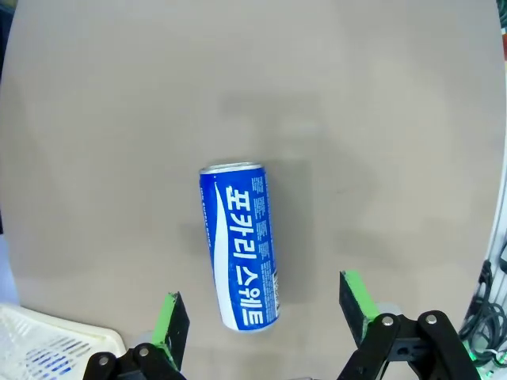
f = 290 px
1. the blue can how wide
4.8 centimeters
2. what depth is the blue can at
19.4 centimeters
